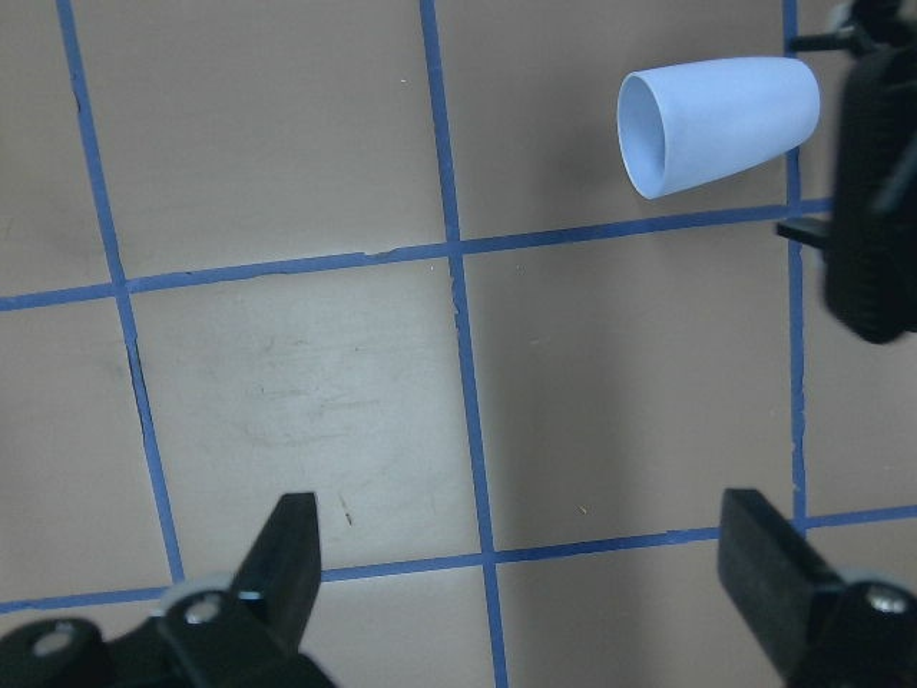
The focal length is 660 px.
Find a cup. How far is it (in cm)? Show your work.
Location: (698, 122)
Edge pixels: (708, 60), (730, 174)
Size in pixels = √((730 - 708)² + (174 - 60)²) = 116 px
Actual size ≈ 7.0 cm
Distance from the camera = focal length × actual size / size in pixels = 660 × 7.0 / 116 = 39.8 cm
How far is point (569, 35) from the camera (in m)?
0.460
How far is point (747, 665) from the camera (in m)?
0.506
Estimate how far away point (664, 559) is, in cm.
49.7
